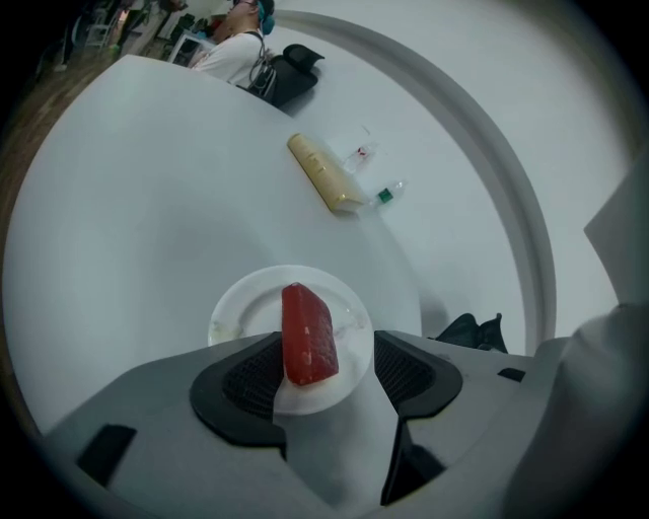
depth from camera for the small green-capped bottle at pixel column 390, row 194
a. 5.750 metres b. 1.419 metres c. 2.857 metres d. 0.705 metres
d. 0.705 metres
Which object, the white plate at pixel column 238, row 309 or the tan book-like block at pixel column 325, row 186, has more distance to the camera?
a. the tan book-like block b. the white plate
a. the tan book-like block
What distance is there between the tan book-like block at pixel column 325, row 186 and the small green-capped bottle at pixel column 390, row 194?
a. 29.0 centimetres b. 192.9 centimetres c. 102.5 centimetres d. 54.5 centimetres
d. 54.5 centimetres
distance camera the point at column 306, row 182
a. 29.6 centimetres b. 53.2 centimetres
a. 29.6 centimetres
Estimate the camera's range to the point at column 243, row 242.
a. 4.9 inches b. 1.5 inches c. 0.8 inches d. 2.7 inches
a. 4.9 inches
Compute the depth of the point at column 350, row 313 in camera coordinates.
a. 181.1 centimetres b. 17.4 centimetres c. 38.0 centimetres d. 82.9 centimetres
b. 17.4 centimetres
